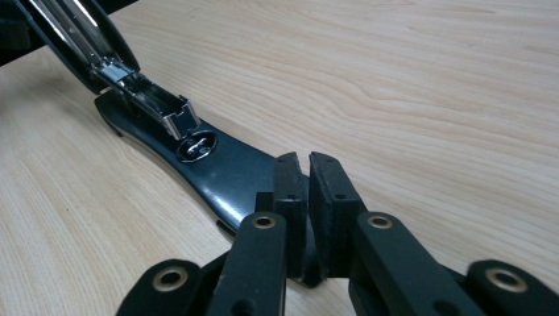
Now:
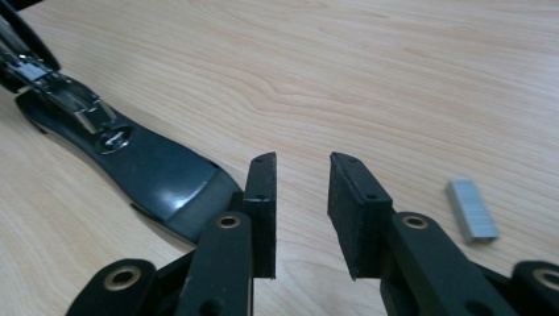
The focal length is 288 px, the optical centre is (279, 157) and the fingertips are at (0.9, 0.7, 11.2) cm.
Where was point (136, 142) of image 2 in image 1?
[220, 151]
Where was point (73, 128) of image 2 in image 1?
[152, 132]
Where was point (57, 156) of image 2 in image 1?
[133, 160]
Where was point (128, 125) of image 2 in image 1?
[210, 131]
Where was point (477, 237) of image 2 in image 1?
out of view
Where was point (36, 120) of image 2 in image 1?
[113, 122]
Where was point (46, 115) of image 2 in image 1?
[124, 117]
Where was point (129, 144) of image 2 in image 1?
[212, 152]
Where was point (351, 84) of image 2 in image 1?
[461, 89]
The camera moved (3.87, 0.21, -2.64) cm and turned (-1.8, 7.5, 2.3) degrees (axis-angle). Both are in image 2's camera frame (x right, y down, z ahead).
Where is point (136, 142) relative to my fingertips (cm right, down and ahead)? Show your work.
Same point in image 1: (220, 151)
Lens distortion: small
Without the rotation = (220, 151) rotated by (1.8, -7.5, -2.3) degrees = (179, 145)
Shift in x = 179 - 136 = 43 px
Pixels from centre = 179 - 279 = -100 px
Depth = (focal length * move right - pixels from centre * move ahead) / shift = (288 * 3.87 - (-100) * (-2.64)) / 43 = (1114.56 - 264) / 43 = 850.56 / 43 = 19.8 cm
Right of the camera = (x - centre x) * depth / focal length = (136 - 279) * 19.8 / 288 = -9.8 cm
Down from the camera = (y - centre y) * depth / focal length = (142 - 157) * 19.8 / 288 = -1.0 cm
From the fingertips = (right, down, depth) - fingertips = (-9.8, -1.0, 19.8) - (0.9, 0.7, 11.2) = (-10.7, -1.7, 8.6) cm
Between the fingers? no
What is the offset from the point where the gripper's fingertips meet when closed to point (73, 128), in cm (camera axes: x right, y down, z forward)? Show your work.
Same point in image 1: (152, 132)
Lens distortion: small, but the point shifts too little to triangulate reliably
Estimated depth ~ 21.2 cm
Right of the camera ~ -15.3 cm
Down from the camera ~ -2.2 cm
From the fingertips = (right, down, depth) - fingertips = (-15.3, -2.2, 21.2) - (0.9, 0.7, 11.2) = (-16.2, -2.9, 10.0) cm
Between the fingers? no
